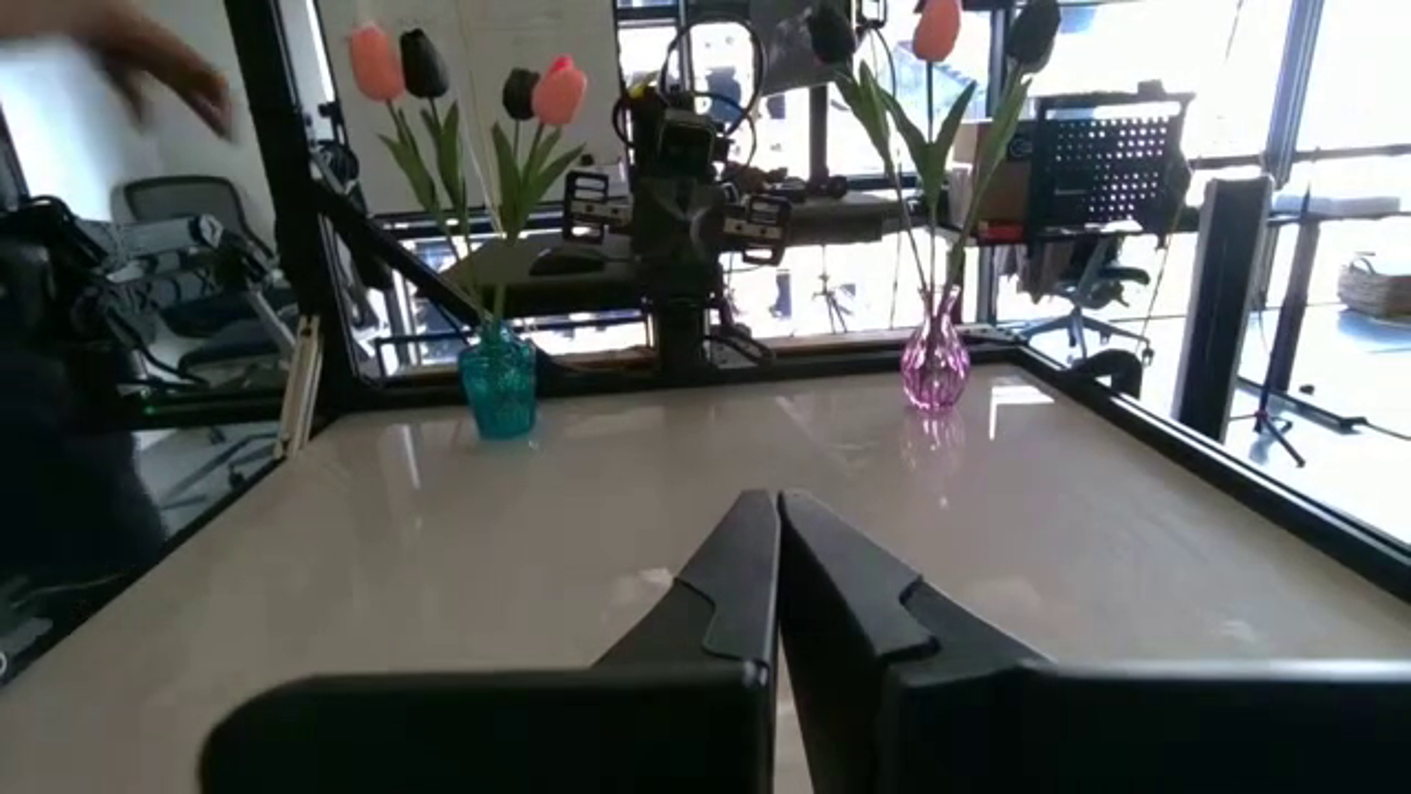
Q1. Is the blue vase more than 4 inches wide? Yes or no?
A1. no

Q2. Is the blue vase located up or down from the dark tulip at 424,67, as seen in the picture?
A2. down

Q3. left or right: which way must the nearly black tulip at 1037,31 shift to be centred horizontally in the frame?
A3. left

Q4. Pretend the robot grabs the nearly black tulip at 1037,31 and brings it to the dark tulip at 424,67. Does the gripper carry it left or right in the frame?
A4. left

